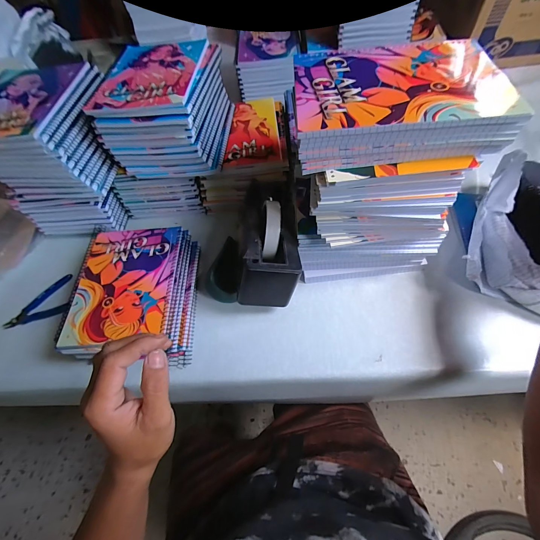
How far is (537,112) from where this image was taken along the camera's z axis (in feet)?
2.221

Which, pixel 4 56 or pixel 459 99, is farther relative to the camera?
pixel 4 56

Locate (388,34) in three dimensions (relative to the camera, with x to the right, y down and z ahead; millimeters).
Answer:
(260, -517, 630)

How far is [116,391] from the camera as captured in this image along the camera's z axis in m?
0.218

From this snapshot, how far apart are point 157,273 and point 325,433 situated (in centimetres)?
36.3

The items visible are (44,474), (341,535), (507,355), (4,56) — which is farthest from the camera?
(44,474)

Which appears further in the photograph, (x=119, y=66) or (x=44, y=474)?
(x=44, y=474)

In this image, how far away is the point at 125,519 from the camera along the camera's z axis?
0.242m

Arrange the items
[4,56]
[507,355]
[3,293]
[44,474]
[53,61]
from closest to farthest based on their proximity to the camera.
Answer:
[507,355], [3,293], [4,56], [53,61], [44,474]

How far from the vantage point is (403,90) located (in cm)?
27.5

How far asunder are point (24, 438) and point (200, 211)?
50.17 inches

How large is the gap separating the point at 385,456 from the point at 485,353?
202 millimetres

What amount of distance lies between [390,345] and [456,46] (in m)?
0.366

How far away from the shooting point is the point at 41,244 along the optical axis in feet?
1.862

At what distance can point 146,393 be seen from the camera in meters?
0.221

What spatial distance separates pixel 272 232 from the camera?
387 millimetres

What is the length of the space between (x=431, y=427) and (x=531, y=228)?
847 millimetres

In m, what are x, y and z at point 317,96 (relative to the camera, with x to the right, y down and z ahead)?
(0.047, -0.172, 0.285)

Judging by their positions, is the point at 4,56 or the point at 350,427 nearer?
the point at 350,427

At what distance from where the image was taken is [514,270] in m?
0.395

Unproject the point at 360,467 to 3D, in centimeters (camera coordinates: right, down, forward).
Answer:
(12.7, 27.5, 40.2)

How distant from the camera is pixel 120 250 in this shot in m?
0.468

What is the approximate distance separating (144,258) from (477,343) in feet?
1.672
